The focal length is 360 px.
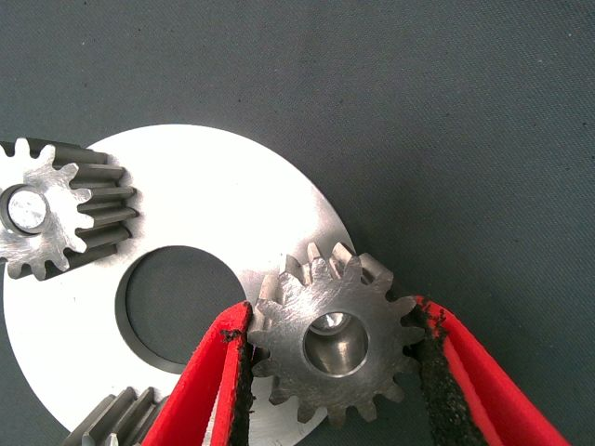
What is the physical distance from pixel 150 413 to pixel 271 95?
12.5 cm

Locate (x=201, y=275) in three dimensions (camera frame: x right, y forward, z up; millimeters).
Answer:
(-40, 139, -22)

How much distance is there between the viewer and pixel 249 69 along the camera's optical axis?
5.17 inches

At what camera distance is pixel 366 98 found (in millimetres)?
133

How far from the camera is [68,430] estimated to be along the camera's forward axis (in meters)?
0.148

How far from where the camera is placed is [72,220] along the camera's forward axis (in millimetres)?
105

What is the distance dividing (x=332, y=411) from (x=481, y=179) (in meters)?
0.102

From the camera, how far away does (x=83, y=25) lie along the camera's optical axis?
131 millimetres

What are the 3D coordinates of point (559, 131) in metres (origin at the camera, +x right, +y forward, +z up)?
(0.098, 0.135, 0.033)

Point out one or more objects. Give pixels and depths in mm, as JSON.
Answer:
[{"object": "smaller gear", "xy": [334, 343], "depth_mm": 89}]

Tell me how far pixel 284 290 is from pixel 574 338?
13.7 cm

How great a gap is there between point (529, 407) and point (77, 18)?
0.177 metres

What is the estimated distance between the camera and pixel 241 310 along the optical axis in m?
0.087

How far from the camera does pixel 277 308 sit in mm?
81

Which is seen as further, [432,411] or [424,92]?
[424,92]

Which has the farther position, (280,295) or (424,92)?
(424,92)

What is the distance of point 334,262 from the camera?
0.089m
